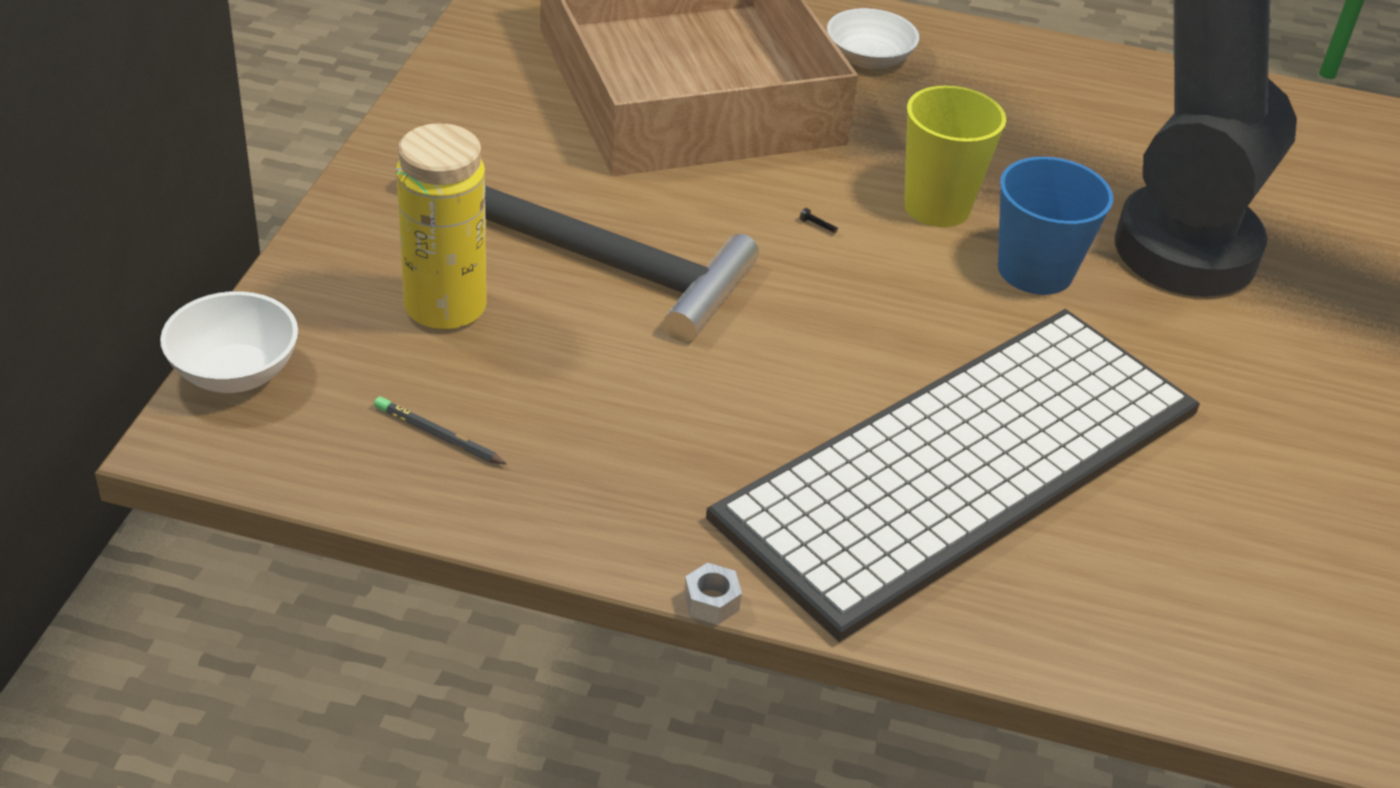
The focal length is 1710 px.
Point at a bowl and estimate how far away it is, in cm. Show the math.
Position in the image: (230, 341)
Edge pixels: (161, 342), (295, 342)
Apparent size = 295 − 161 = 134 px
Physical size ≈ 9.0 cm
Distance = focal length × physical size / apparent size = 1710 × 9.0 / 134 = 114.9 cm
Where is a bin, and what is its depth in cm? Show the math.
Position in the image: (699, 62)
Edge pixels: (569, 88), (855, 88)
Apparent size = 855 − 569 = 286 px
Physical size ≈ 24.5 cm
Distance = focal length × physical size / apparent size = 1710 × 24.5 / 286 = 146.5 cm
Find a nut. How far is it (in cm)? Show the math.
Position in the image: (715, 582)
Edge pixels: (685, 585), (740, 601)
Apparent size = √((740 − 685)² + (601 − 585)²) = 57 px
Physical size ≈ 3.6 cm
Distance = focal length × physical size / apparent size = 1710 × 3.6 / 57 = 108.0 cm
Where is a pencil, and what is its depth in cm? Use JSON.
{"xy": [438, 431], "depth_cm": 116.7}
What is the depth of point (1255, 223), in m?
1.369
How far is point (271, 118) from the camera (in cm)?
251.5
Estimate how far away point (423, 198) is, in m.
1.170
